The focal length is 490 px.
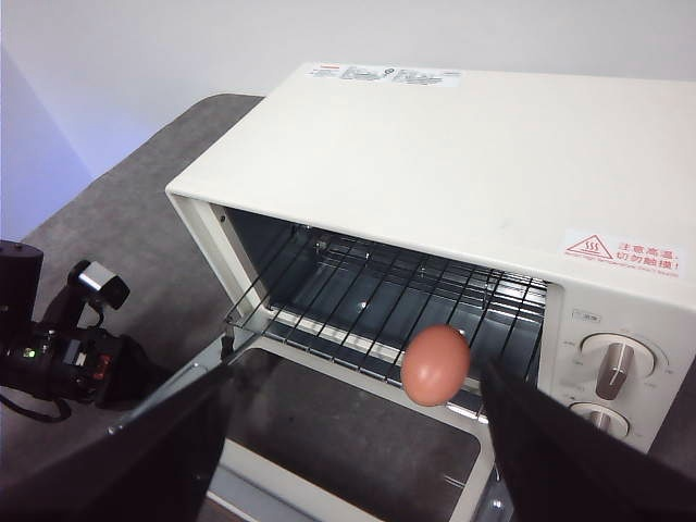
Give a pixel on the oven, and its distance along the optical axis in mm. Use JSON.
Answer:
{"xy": [488, 152], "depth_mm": 328}

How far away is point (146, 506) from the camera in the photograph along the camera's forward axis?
8.2 centimetres

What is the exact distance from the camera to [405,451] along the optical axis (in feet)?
1.321

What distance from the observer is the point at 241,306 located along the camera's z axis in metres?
0.488

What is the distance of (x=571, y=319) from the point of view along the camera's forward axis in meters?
0.261

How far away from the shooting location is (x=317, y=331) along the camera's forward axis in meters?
0.451

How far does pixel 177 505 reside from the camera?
0.302 feet

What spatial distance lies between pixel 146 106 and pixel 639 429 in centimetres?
102.7

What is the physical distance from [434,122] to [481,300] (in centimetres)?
18.5

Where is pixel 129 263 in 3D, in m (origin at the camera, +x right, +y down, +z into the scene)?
(-0.300, 0.006, 0.653)

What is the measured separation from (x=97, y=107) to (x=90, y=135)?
4.18 inches

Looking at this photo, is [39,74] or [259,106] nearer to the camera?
[259,106]

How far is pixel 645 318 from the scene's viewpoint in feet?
0.774

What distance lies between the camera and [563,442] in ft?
0.269

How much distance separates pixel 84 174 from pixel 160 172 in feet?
1.639

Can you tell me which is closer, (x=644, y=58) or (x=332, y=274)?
(x=332, y=274)

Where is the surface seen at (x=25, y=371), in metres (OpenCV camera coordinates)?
(-0.262, 0.089, 0.389)

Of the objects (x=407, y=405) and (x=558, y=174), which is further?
(x=407, y=405)
